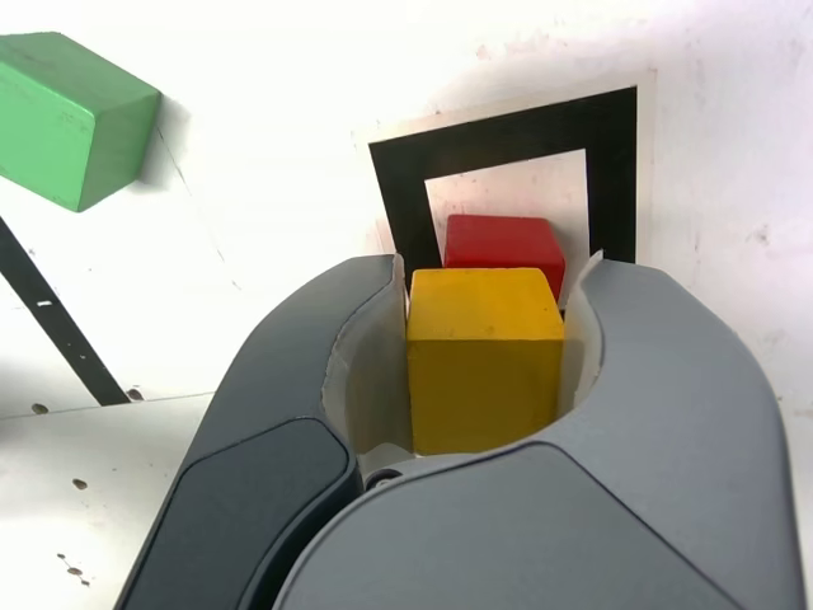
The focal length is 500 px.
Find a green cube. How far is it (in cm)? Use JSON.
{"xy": [69, 121], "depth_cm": 15.5}
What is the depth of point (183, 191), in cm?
20.7
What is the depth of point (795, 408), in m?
0.240
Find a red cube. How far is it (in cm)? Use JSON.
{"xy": [504, 238], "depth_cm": 18.3}
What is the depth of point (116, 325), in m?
0.248
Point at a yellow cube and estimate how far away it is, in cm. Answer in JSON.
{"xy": [485, 364], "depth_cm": 11.8}
